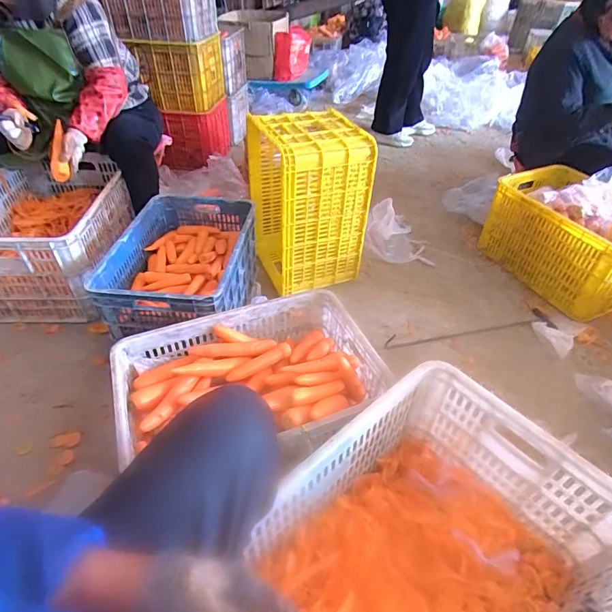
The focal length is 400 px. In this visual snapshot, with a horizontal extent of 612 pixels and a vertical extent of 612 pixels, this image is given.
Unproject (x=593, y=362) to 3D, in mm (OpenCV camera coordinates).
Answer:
(899, 176, 1253)

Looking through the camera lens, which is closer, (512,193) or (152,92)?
(512,193)

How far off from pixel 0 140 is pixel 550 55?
7.004 feet

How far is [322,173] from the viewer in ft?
3.737

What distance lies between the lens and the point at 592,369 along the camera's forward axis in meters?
1.229

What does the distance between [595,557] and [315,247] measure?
3.282 feet

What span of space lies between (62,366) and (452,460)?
107.9cm

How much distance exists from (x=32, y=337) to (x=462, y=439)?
4.143 feet

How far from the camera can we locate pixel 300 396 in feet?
2.545

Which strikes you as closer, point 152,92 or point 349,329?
point 349,329

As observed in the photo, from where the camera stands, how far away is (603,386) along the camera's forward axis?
116.9 cm

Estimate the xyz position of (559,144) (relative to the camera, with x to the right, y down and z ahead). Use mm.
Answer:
(1101, -704, 1743)

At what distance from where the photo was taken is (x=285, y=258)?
1301mm

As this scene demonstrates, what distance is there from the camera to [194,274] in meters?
1.225

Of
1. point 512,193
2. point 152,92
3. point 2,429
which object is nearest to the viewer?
point 2,429

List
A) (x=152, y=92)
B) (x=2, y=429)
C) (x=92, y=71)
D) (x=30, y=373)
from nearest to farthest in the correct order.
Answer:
(x=2, y=429) < (x=30, y=373) < (x=92, y=71) < (x=152, y=92)

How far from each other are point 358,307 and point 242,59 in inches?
72.71

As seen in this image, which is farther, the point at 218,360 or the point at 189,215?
the point at 189,215

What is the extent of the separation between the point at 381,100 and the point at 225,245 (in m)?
1.580

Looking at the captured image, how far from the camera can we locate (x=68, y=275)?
46.03 inches

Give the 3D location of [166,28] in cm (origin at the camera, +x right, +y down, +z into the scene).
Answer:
(-57.6, -114.6, 165.7)

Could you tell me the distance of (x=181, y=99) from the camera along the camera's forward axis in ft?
6.114

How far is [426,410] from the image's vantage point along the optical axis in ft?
2.866
